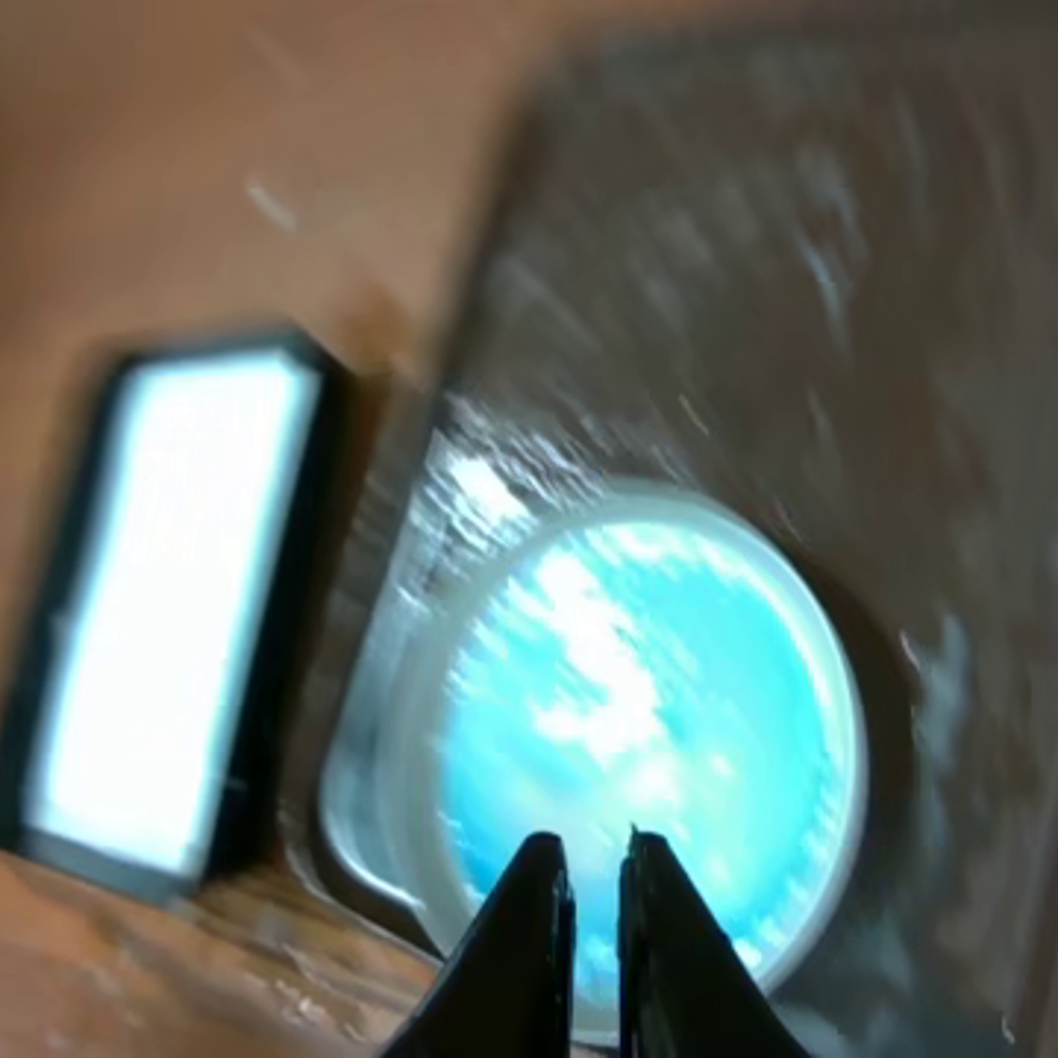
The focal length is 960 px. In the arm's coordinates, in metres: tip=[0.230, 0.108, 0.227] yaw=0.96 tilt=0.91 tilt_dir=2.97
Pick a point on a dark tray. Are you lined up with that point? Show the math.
Dark tray: at (841, 283)
Going straight down, the gripper lands at: (963, 884)
Offset right in the picture ≈ -0.016 m
Offset up in the picture ≈ 0.209 m
Picture right, in the arm's axes = (cos(yaw), sin(yaw)) = (cos(0.96), sin(0.96)) = (0.574, 0.819)
Picture up, in the arm's axes = (-sin(yaw), cos(yaw)) = (-0.819, 0.574)
Move = offset right * picture right + offset up * picture up = -0.016 * (0.574, 0.819) + 0.209 * (-0.819, 0.574) = (-0.180, 0.107) m
New position = tip + move = (0.230, 0.108) + (-0.180, 0.107) = (0.050, 0.215) m
Length of the move = sqrt((-0.180)^2 + 0.107^2) = 0.209 m
Lined up (within 0.02 m)? 0.209 >= 0.02, so no
